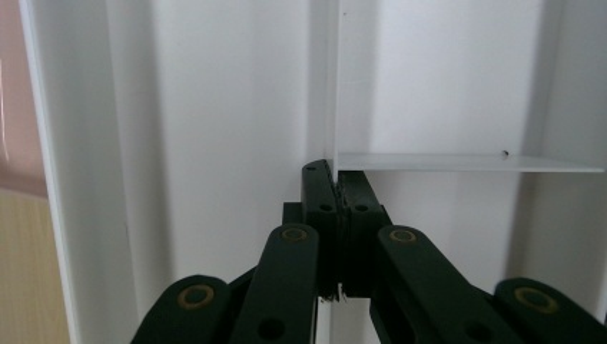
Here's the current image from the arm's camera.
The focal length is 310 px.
Depth of point (13, 148) from the viewer? [cm]
Answer:
29.9
At what distance from the camera does point (319, 225) appear? [cm]
Answer:
8.7
Depth-wise, which is further back, point (494, 125) or point (19, 205)?
Answer:
point (19, 205)
Report the point-to-point distance between point (13, 148) and point (9, 191). [cm]
Answer:
4.6
